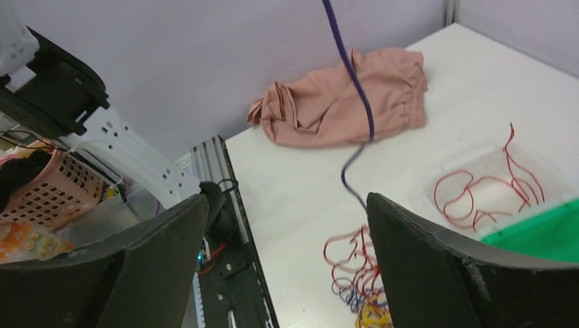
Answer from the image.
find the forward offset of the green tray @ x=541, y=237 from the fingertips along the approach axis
9.3cm.
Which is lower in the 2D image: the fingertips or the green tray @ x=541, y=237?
The green tray @ x=541, y=237.
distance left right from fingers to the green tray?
Right 34.6cm.
